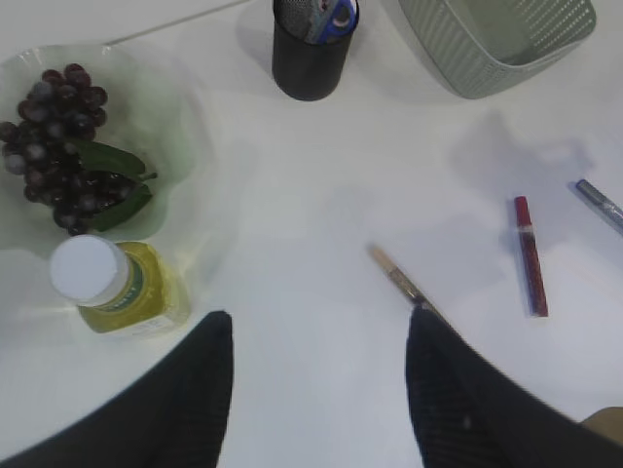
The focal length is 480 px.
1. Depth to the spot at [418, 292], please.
~0.495 m.
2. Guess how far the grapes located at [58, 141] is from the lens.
~0.438 m.
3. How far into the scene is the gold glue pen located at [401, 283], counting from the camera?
~0.495 m.
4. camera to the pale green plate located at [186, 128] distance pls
~0.480 m.
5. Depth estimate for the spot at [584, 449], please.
~0.065 m.
